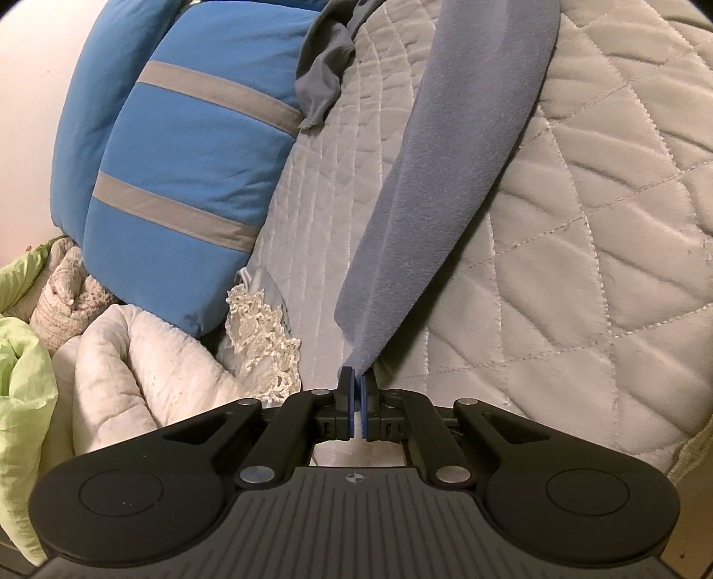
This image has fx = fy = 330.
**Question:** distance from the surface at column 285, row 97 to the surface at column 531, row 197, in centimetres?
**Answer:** Roughly 44.0 cm

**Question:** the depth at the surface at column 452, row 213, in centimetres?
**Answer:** Roughly 14.6 cm

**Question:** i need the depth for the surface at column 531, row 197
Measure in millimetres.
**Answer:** Roughly 123 mm

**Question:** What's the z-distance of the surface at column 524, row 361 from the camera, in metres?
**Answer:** Roughly 0.117 m

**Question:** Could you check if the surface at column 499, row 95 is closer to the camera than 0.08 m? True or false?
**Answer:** False

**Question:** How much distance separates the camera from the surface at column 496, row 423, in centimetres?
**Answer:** Roughly 8.1 cm

